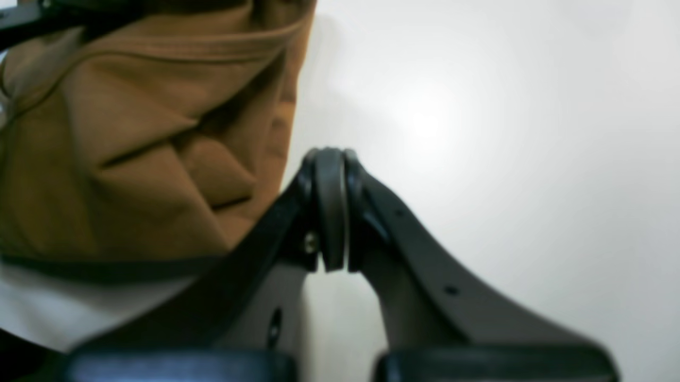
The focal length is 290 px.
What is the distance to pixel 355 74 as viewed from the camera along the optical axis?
184 mm

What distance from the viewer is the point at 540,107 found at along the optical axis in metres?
0.188

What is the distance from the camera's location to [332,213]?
0.300 ft

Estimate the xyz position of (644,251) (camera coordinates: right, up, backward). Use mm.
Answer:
(190, -37, -179)

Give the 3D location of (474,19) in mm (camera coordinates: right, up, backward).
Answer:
(90, 116, -195)

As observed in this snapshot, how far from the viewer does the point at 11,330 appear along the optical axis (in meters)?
0.148

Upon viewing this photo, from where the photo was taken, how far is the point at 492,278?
0.170 meters

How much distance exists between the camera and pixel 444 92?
0.186m

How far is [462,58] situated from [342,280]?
161 mm

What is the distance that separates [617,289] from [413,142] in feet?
0.500

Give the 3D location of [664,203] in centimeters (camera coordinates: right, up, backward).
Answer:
(20.9, -0.8, -18.4)

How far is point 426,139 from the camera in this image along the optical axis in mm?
180

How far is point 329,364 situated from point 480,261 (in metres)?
0.104

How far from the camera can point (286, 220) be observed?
0.259 feet

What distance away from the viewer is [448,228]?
173 mm

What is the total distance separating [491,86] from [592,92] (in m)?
0.071

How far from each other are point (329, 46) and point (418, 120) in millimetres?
73

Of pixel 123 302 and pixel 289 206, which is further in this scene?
pixel 123 302

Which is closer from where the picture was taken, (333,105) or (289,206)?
(289,206)

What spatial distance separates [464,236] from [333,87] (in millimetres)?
121
